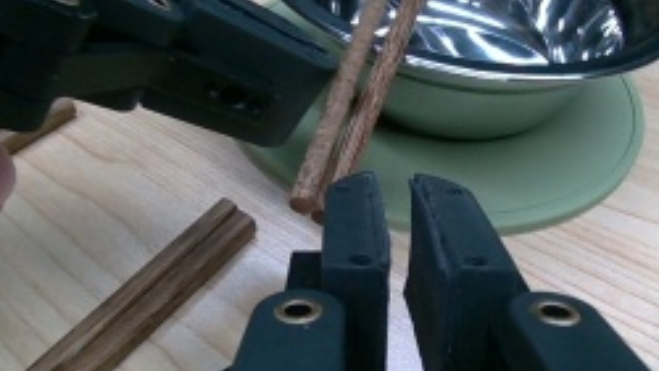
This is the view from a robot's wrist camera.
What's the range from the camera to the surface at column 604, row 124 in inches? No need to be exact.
~8 inches
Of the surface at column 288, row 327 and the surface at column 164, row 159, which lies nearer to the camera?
The surface at column 288, row 327
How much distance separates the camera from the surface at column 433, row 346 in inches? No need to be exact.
~3 inches
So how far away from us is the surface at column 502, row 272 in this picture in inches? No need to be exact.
~3 inches
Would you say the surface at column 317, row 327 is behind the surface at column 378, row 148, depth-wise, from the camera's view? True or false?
False
